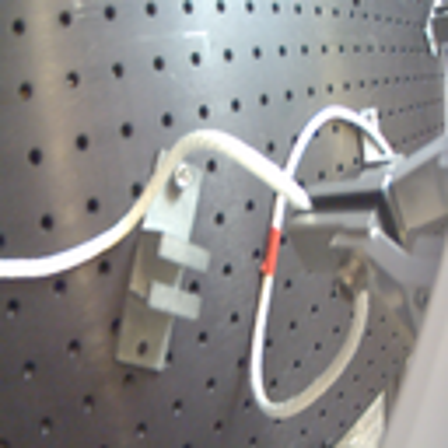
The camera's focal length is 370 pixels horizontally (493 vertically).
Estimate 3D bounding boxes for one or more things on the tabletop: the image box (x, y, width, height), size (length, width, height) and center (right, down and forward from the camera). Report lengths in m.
metal bracket: [116, 164, 94, 207], [0.088, 0.031, 0.029], [-0.029, 0.017, 0.189] m

